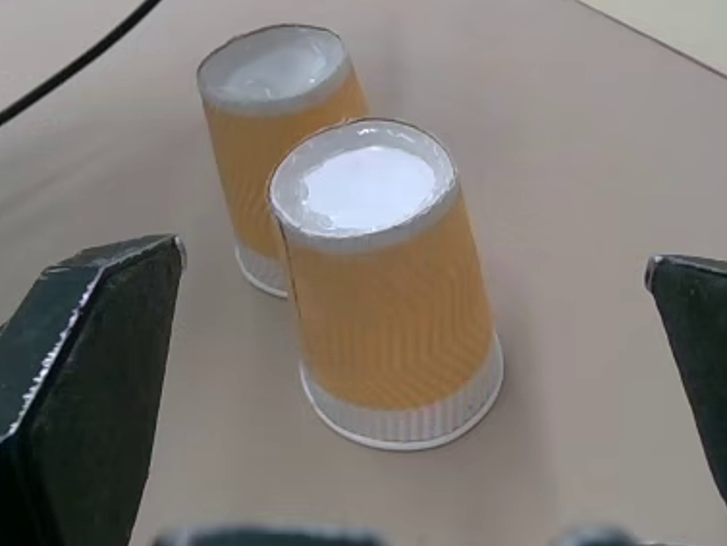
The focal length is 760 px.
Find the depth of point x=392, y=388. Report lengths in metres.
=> Maybe 0.226 metres.
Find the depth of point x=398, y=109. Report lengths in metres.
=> Maybe 0.380 metres.
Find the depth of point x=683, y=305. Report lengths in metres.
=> Maybe 0.095 metres.
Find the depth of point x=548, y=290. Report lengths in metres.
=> Maybe 0.283 metres.
